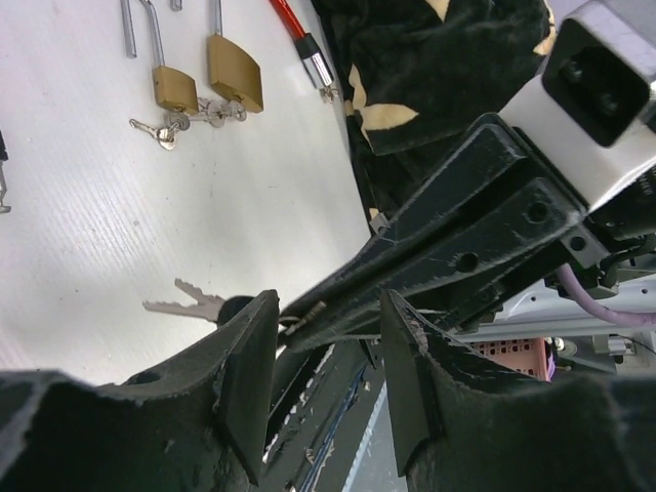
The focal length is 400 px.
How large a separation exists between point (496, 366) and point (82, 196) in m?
0.22

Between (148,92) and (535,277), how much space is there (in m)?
0.26

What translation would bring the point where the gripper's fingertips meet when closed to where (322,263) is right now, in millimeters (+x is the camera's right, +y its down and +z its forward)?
(-11, 1, 288)

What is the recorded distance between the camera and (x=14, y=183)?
18.8 cm

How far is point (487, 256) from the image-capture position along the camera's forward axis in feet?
0.51

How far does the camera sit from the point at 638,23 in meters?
0.12

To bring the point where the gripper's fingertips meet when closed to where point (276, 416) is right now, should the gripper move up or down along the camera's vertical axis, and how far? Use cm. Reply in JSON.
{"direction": "down", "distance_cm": 12.2}

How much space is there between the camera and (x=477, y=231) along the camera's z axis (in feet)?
0.52

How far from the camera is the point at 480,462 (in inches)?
2.17

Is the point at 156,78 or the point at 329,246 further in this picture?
the point at 329,246

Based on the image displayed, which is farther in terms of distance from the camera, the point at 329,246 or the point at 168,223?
the point at 329,246

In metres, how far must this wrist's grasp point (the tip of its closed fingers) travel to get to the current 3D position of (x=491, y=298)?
0.08

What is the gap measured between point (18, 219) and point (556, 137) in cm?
24.2

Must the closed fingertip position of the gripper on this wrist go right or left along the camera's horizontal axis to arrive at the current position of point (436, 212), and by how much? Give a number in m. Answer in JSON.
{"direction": "right", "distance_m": 0.044}

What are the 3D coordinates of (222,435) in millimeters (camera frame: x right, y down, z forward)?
(-20, 35, 72)

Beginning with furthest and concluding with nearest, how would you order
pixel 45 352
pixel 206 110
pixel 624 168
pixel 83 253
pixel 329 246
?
pixel 329 246 > pixel 206 110 > pixel 83 253 > pixel 45 352 > pixel 624 168

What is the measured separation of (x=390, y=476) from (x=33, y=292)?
17.51 inches

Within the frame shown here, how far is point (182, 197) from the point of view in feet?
0.91

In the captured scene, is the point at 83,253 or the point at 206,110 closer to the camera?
the point at 83,253

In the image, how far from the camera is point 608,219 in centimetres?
20.0

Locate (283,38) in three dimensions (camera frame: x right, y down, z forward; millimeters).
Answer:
(-57, -230, 441)

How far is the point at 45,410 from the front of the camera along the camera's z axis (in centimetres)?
3.3

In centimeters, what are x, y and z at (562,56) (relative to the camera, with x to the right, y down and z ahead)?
(8.2, -6.8, 14.2)

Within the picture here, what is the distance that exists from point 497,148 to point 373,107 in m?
0.39

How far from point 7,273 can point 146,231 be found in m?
0.08

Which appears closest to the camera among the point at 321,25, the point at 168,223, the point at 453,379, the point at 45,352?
the point at 453,379

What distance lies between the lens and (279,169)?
39.2 centimetres
